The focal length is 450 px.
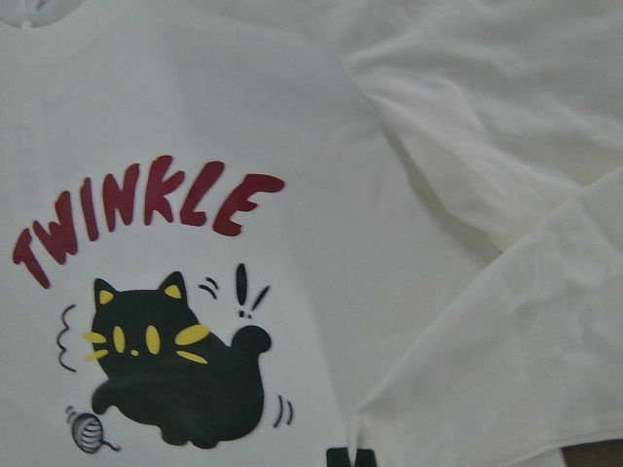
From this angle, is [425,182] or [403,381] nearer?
[403,381]

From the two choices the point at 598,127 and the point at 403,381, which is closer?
the point at 403,381

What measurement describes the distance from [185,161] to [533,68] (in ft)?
0.708

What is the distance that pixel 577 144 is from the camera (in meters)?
0.232

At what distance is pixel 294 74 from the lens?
27.4cm

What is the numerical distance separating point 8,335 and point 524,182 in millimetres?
398

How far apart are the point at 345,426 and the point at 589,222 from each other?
0.182 meters

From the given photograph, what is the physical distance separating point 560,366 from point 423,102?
157mm

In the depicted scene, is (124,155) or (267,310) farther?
(124,155)

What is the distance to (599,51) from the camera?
227 millimetres

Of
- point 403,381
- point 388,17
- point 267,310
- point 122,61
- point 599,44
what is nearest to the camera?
point 403,381

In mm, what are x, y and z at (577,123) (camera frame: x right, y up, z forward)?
(137, 56, 232)

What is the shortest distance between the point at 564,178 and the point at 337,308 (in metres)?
0.144

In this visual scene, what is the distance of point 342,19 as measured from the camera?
26.6cm

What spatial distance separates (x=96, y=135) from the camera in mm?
328

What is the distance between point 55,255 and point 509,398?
1.066 ft

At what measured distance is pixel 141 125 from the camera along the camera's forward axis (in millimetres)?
314

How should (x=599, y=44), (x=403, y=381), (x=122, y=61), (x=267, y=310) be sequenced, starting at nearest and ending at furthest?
1. (x=403, y=381)
2. (x=599, y=44)
3. (x=267, y=310)
4. (x=122, y=61)

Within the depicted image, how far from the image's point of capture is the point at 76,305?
0.341 meters

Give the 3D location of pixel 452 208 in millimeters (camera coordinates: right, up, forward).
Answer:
(78, 13, 251)

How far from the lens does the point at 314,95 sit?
270 mm

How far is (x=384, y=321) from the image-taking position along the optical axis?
0.266 metres

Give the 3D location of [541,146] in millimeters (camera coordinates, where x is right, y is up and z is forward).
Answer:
(121, 45, 238)
